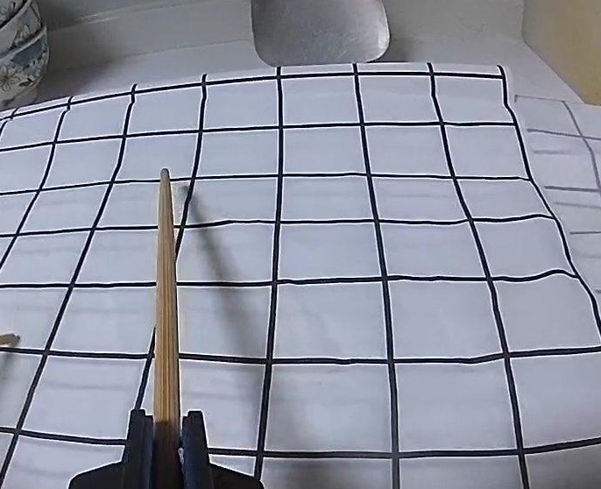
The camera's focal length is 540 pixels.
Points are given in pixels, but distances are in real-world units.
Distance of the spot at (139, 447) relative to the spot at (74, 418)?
Estimated: 107 millimetres.
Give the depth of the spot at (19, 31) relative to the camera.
That's 332 millimetres.
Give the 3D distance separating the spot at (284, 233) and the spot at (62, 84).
Roughly 274 millimetres.
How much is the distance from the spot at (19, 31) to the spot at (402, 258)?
Just about 306 millimetres.
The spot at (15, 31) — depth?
Its depth is about 329 millimetres.
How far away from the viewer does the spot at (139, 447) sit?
The depth is 95 millimetres.
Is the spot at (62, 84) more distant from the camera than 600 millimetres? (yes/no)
no
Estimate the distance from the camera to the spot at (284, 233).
It's roughly 254 millimetres from the lens.
